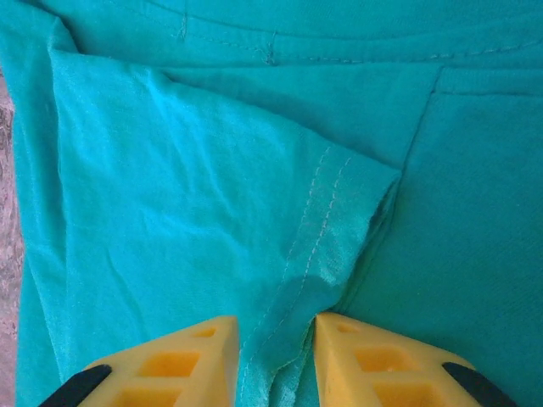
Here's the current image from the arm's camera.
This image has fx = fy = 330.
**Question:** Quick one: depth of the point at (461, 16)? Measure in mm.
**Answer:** 69 millimetres

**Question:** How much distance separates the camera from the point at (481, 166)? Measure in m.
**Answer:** 0.069 metres

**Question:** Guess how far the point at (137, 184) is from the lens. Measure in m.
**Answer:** 0.125 metres

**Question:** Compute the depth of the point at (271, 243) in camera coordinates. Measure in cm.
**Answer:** 9.8 centimetres

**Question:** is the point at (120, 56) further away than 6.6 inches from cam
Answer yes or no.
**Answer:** no

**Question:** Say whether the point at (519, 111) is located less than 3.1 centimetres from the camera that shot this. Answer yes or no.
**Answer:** no

